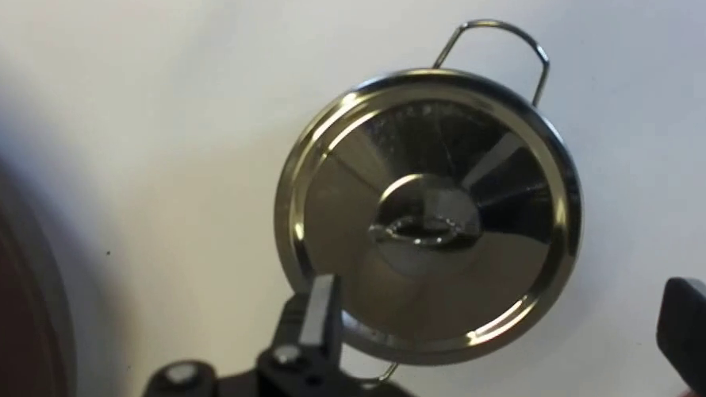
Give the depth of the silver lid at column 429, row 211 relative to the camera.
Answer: 7.6 in
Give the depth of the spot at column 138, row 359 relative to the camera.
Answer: 11.4 in
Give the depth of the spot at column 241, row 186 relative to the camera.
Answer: 10.4 in
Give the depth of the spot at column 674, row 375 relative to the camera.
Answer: 10.2 in
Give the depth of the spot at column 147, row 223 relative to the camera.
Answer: 10.7 in
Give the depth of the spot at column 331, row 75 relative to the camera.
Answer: 9.8 in
